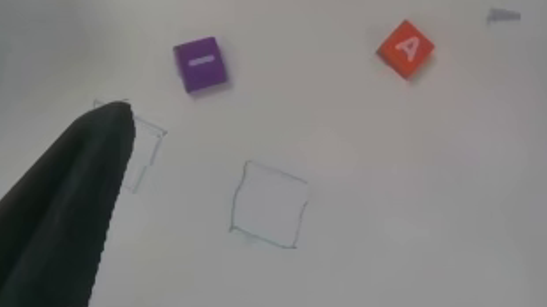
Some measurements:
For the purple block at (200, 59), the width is 2.9 cm.
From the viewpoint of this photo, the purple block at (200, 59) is 39.0 cm away.
